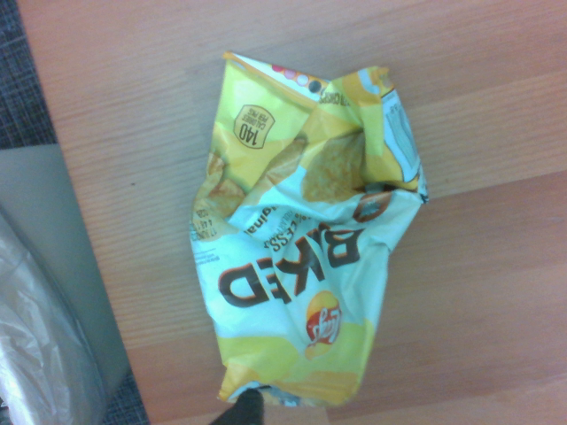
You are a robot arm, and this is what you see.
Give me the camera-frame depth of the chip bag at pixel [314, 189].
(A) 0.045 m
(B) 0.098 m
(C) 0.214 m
C
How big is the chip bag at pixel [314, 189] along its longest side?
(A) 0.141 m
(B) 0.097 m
A
